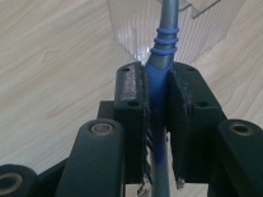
What's the camera's distance to the spot at pixel (47, 82)? Give it in cm. A rough figure will do. Say it as you would aloud.
twenty-seven centimetres
If I'm looking through this camera, how far away is the spot at pixel (8, 110)? Give it in cm. A rough figure will do. Say it as you would aloud.
twenty-six centimetres
Compute the depth of the spot at pixel (61, 80) in camera coordinates. Give it in cm. A rough figure will do. Say it as you would aloud.
twenty-seven centimetres
What's nearer the camera in this picture, the spot at pixel (225, 138) or the spot at pixel (70, 85)?
the spot at pixel (225, 138)
